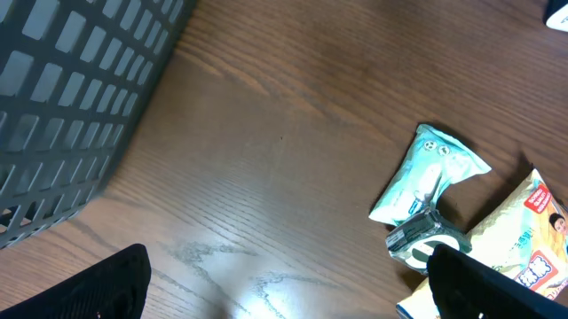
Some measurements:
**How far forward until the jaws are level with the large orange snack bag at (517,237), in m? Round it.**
0.16

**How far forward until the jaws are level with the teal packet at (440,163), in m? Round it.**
0.21

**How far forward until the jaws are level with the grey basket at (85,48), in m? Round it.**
0.13

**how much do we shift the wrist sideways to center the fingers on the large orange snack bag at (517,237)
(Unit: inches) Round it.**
right by 9

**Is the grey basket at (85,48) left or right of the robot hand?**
left

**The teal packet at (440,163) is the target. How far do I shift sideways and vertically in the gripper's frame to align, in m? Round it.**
right by 0.17 and down by 0.07

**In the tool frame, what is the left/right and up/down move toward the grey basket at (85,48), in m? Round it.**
left by 0.13 and up by 0.06

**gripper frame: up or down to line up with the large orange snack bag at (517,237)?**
down

